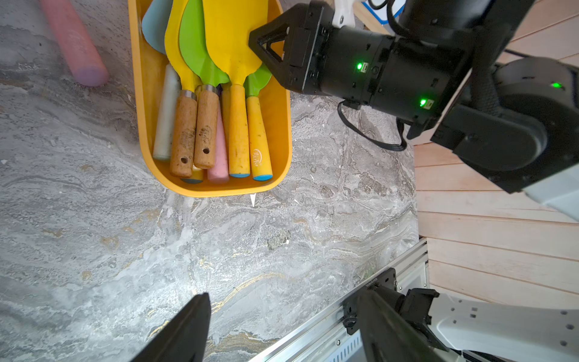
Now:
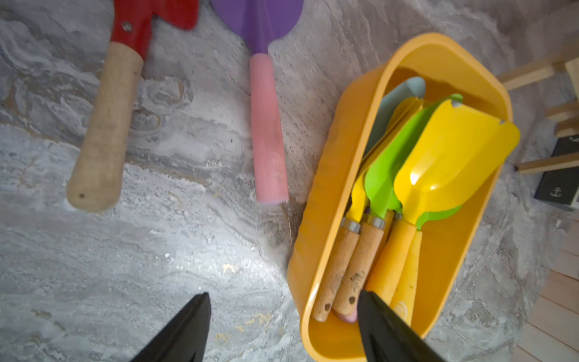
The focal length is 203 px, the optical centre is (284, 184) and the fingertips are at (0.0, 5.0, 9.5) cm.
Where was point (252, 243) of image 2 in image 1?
[107, 141]
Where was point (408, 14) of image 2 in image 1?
out of view
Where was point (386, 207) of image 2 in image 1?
[213, 77]
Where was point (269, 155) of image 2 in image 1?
[66, 32]
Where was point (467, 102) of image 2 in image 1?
out of view
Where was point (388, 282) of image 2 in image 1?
[237, 134]
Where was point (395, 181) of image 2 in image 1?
[209, 54]
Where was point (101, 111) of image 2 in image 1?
out of view
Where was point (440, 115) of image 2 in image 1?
out of view
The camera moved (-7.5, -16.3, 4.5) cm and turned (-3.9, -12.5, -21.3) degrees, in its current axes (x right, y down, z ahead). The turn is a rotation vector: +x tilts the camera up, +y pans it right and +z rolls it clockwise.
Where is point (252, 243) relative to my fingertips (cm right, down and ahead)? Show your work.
Match in image 1: (107, 141)
Lens distortion: small
Without the rotation = (107, 141) rotated by (3.9, 12.5, 21.3) degrees = (195, 86)
Shift in y = 86 − 243 = -157 px
Pixels from centre = 86 − 184 = -98 px
Depth = (focal length × move down − pixels from centre × move ahead) / shift = (203 × (-16.3) − (-98) × 4.5) / (-157) = (-3308.9 − (-441)) / (-157) = -2867.9 / (-157) = 18.3 cm
Right of the camera ≈ -2.9 cm
Down from the camera ≈ 4.9 cm
Offset = (right, down, depth) − fingertips = (-2.9, 4.9, 18.3) − (0.0, 5.0, 9.5) = (-2.9, -0.1, 8.8) cm
Between the fingers? no
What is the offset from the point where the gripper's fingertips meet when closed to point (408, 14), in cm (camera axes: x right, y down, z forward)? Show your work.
Match in image 1: out of view, so can't triangulate
Depth by eye ≈ 19.3 cm
Right of the camera ≈ 11.9 cm
Down from the camera ≈ -15.2 cm
Offset = (right, down, depth) − fingertips = (11.9, -15.2, 19.3) − (0.0, 5.0, 9.5) = (11.9, -20.2, 9.8) cm
Between the fingers? no
